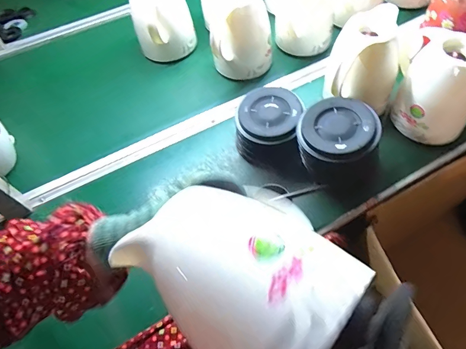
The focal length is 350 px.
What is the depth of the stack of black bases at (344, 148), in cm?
67.0
